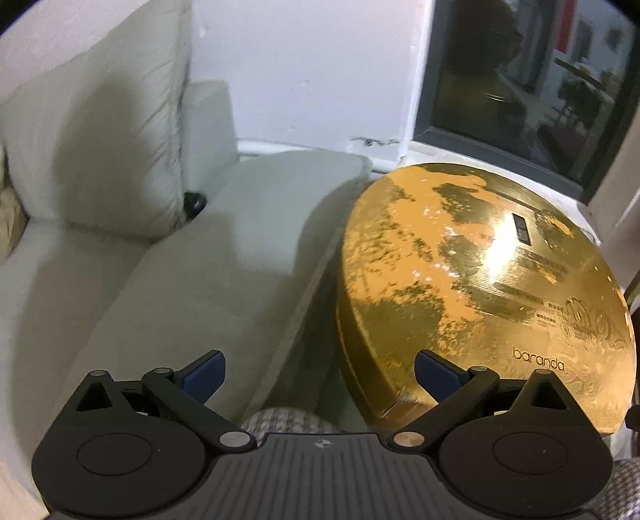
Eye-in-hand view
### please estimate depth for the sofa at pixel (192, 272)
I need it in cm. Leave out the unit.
32.8

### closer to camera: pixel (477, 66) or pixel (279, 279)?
pixel (279, 279)

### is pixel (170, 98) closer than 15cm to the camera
no

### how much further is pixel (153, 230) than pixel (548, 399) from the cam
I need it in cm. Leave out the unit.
35.3

